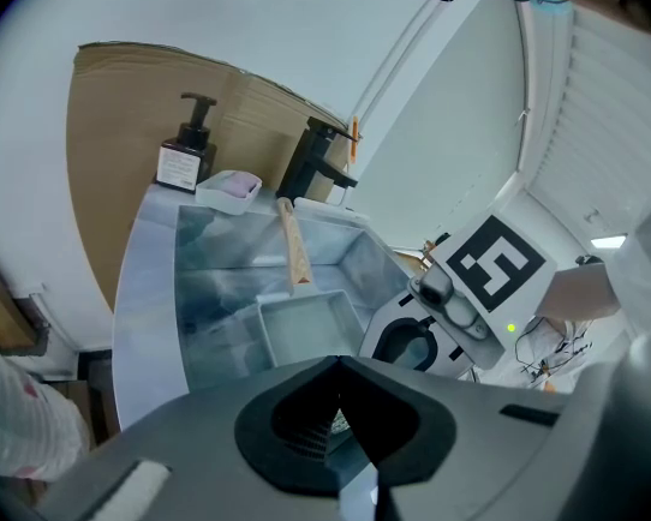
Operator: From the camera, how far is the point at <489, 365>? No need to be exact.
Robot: I'd say 10 centimetres.
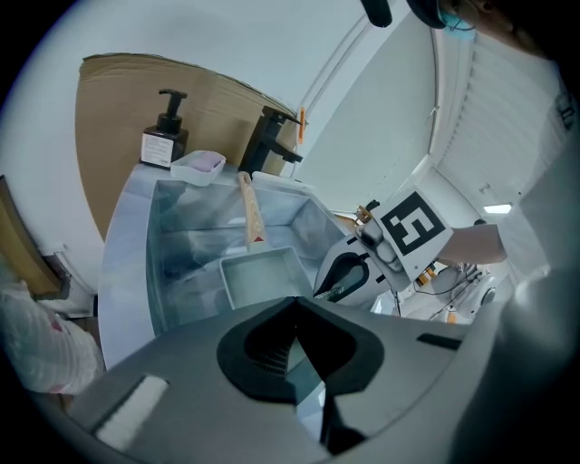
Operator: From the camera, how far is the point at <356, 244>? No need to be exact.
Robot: I'd say 19 centimetres.
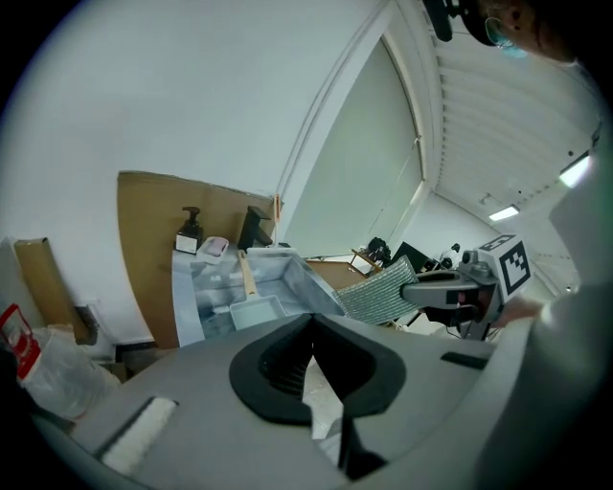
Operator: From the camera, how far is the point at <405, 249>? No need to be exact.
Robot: I'd say 150 centimetres.
